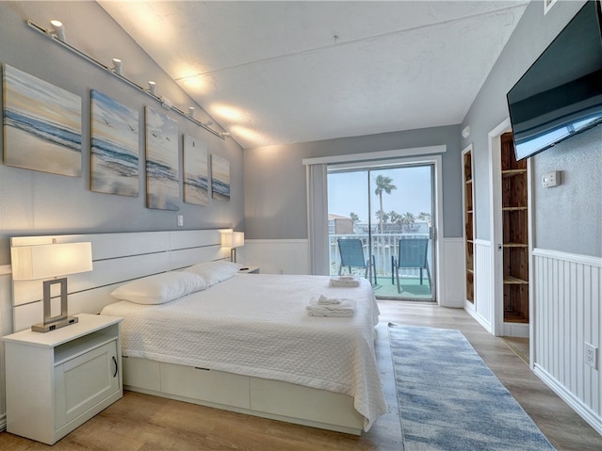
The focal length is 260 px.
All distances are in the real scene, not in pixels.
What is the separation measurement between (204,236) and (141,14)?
91.1 inches

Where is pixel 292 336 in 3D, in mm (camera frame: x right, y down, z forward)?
(-52, 676, 1596)

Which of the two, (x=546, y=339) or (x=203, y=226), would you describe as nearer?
(x=546, y=339)

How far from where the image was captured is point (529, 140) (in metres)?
1.96

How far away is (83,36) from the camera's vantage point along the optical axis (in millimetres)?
2116

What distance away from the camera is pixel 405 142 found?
3925mm

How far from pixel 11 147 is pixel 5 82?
40cm

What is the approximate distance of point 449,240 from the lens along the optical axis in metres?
3.79

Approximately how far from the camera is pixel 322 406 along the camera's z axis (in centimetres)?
153

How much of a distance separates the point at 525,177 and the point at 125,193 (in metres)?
4.30

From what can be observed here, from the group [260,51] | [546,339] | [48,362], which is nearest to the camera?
[48,362]

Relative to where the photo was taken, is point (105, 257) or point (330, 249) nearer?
point (105, 257)

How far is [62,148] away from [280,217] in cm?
296

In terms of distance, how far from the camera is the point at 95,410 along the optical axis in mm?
1693

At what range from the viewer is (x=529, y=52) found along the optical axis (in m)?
2.15

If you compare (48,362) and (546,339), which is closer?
(48,362)

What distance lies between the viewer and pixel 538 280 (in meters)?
2.11

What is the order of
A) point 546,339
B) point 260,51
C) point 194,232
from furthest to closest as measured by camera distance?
point 194,232
point 260,51
point 546,339

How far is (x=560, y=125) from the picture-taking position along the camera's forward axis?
164cm

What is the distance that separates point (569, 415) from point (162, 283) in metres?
2.93

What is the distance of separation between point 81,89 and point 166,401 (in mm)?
2457

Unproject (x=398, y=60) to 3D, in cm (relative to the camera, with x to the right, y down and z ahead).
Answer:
(101, -171, 273)

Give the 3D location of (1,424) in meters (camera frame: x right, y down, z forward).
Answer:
(-1.79, 1.18, 1.56)
